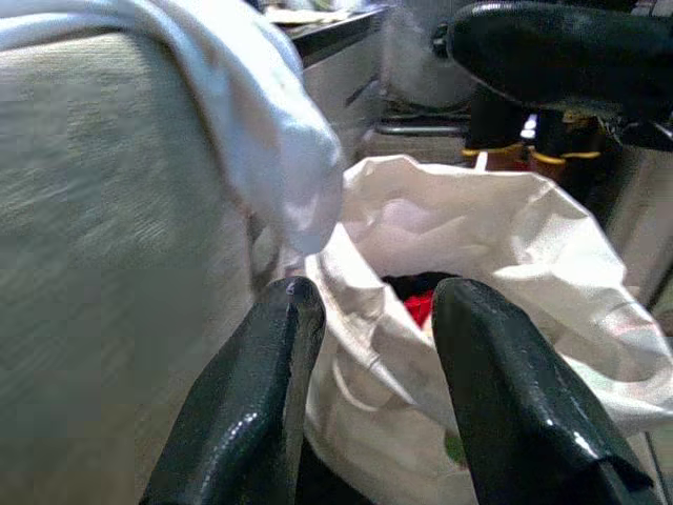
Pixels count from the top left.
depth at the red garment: 643 millimetres
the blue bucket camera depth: no blue bucket in view
